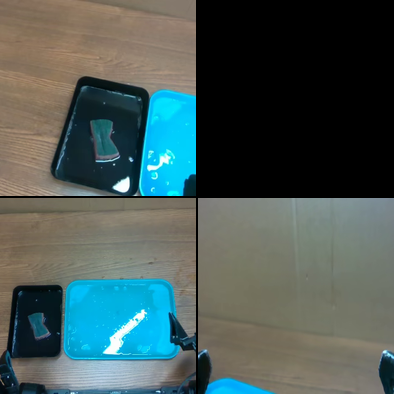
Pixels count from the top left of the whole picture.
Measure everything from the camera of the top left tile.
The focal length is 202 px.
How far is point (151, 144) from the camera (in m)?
0.484
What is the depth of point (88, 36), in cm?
64.9
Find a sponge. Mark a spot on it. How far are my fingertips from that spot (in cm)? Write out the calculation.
Where the fingertips would meet: pixel (85, 183), depth ≈ 9.5 cm
Sponge: pixel (103, 140), depth ≈ 47.6 cm
Forward = object depth − fingertip depth = 47.6 − 9.5 = 38.1 cm
Right of the fingertips ≈ 3.8 cm
Down from the fingertips ≈ 3.4 cm
Distance = √(forward² + right² + down²) = √(38.1² + 3.8² + 3.4²) = 38.4 cm
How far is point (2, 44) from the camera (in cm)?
62.1
